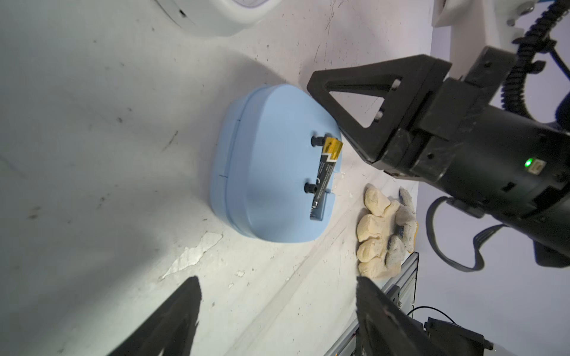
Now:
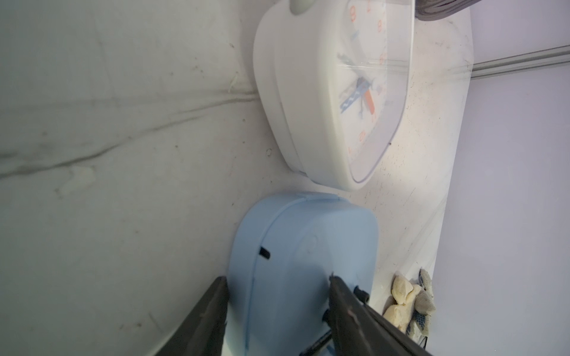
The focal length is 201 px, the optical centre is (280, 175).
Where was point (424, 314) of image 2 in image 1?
[403, 225]
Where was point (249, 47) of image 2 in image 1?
out of view
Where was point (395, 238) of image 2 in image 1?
hidden
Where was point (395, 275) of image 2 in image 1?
[367, 186]
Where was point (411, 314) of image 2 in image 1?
[391, 228]
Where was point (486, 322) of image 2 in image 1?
[469, 231]
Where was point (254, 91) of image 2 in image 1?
out of view
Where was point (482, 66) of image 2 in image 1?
out of view
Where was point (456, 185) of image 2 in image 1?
hidden
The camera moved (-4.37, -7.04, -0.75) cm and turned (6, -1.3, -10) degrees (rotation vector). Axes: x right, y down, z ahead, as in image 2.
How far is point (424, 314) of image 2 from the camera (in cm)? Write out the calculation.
Match in image 1: (403, 225)
Lens distortion: small, but non-square pixels can throw off triangulation
Estimated depth ≈ 35.7 cm
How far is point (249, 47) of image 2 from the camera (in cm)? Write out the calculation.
Match in image 1: out of view, so can't triangulate
Estimated depth ≈ 9.3 cm
